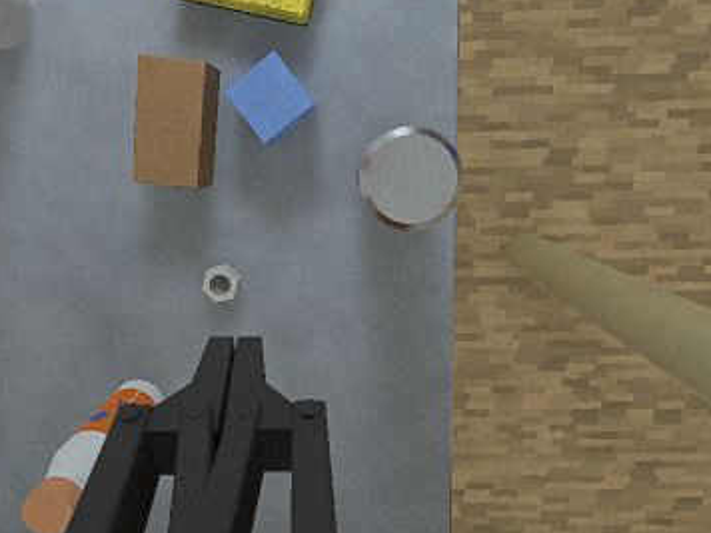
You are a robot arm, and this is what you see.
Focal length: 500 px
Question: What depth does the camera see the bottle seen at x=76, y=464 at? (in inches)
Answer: 12.3 inches

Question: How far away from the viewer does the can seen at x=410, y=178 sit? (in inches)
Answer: 9.8 inches

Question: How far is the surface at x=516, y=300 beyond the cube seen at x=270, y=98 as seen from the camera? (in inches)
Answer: 33.0 inches

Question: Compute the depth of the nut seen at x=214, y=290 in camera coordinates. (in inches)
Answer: 15.3 inches

